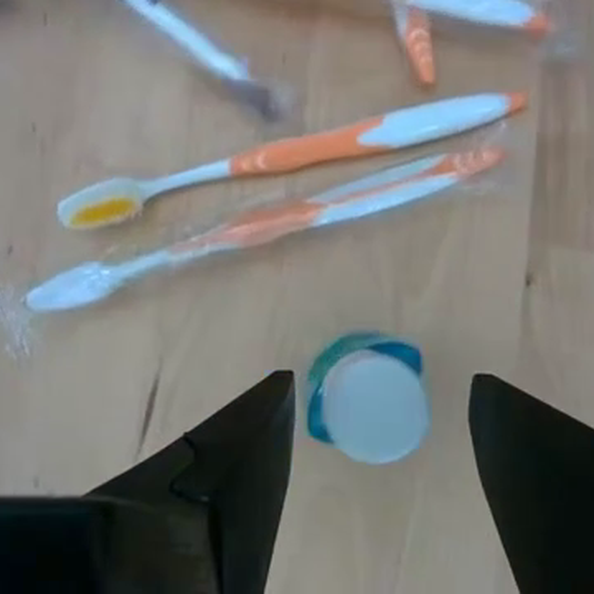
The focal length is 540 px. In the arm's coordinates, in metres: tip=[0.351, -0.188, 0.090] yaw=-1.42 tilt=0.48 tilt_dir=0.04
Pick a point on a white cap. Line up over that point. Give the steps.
White cap: at (367, 401)
Where the gripper would land: (378, 394)
Error right in the picture ~ -0.002 m
Error up in the picture ~ -0.002 m
Picture right, in the arm's axes = (cos(yaw), sin(yaw)) = (cos(-1.42), sin(-1.42)) = (0.150, -0.989)
Picture up, in the arm's axes = (-sin(yaw), cos(yaw)) = (0.989, 0.150)
Move = error right * picture right + error up * picture up = -0.002 * (0.150, -0.989) + (-0.002) * (0.989, 0.150) = (-0.002, 0.002) m
New position = tip + move = (0.351, -0.188) + (-0.002, 0.002) = (0.349, -0.186) m
Length of the move = sqrt((-0.002)**2 + 0.002**2) = 0.003 m
Lined up to begin with (within 0.02 m)? 0.003 < 0.02, so yes
